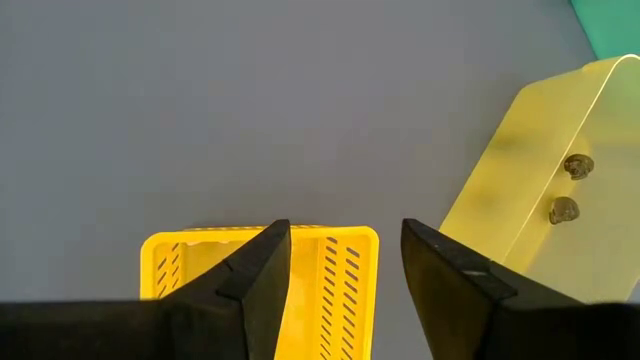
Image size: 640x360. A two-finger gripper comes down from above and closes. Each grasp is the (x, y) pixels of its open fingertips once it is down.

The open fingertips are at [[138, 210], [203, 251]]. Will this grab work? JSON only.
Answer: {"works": true}

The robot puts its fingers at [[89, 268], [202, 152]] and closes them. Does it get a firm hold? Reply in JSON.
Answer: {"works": false, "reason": "slips"}

